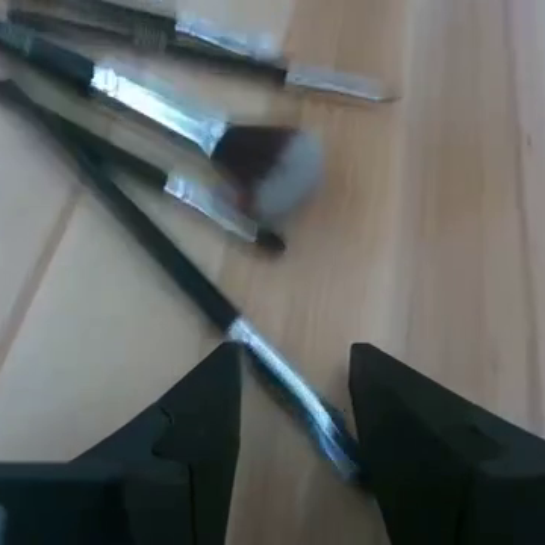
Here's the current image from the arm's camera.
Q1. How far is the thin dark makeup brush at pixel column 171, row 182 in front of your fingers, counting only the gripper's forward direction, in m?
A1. Roughly 0.041 m ahead of the tips.

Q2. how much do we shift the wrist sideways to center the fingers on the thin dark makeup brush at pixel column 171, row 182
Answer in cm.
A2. 3.2 cm left, roughly.

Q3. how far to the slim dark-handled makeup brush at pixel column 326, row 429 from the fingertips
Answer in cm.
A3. The gap is 1.6 cm.

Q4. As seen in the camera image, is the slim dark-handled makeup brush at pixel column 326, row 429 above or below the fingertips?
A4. In the camera image, the slim dark-handled makeup brush at pixel column 326, row 429 is below the fingertips.

